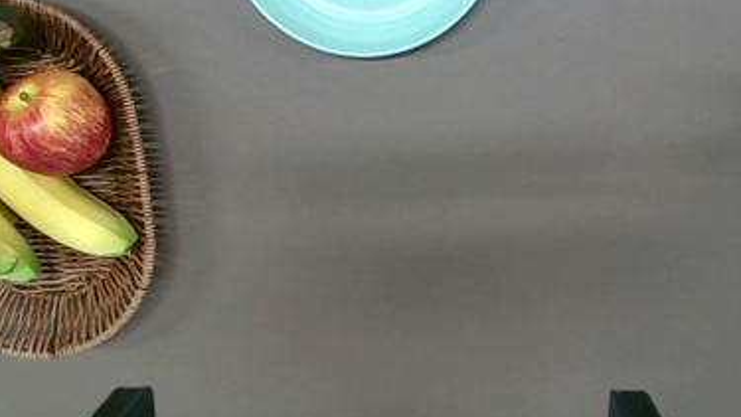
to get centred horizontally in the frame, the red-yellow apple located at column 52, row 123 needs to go right.
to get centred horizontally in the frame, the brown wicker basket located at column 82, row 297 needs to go right.
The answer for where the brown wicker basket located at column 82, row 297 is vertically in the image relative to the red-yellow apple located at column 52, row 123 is down.
